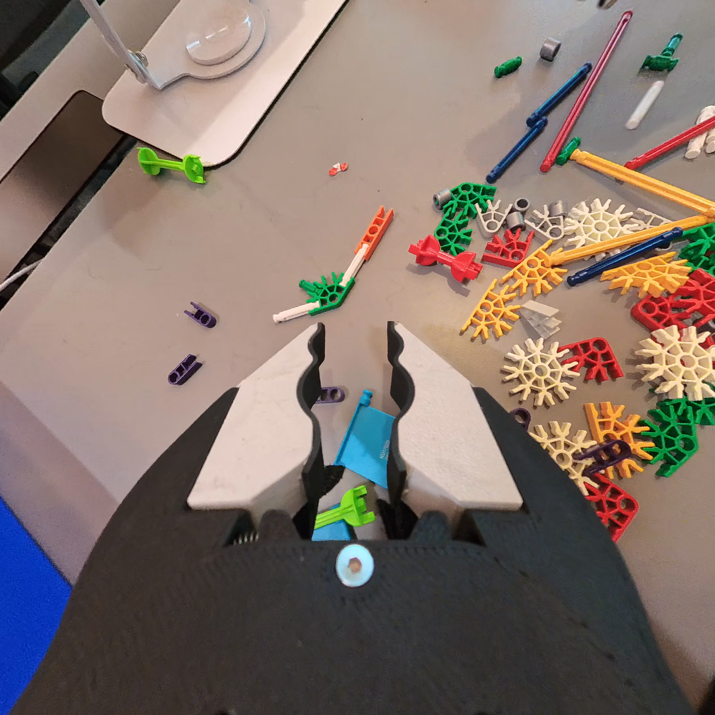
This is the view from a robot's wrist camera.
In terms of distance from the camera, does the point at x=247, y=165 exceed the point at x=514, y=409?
yes
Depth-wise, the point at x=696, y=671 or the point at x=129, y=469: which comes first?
the point at x=696, y=671
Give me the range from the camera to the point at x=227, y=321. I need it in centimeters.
approx. 21.5 cm
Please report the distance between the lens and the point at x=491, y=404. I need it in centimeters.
approx. 8.7 cm
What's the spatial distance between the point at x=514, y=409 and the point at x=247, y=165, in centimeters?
approx. 26.6 cm
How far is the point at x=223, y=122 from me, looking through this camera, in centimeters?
approx. 25.1 cm
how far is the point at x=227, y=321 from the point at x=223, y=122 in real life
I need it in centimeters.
approx. 17.6 cm
